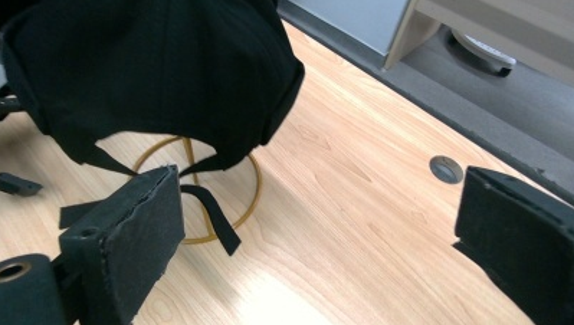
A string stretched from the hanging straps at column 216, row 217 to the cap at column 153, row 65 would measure 122 mm.
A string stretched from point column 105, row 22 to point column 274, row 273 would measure 265 mm.
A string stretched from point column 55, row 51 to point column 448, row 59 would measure 1932 mm.
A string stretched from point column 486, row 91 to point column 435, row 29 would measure 499 mm.
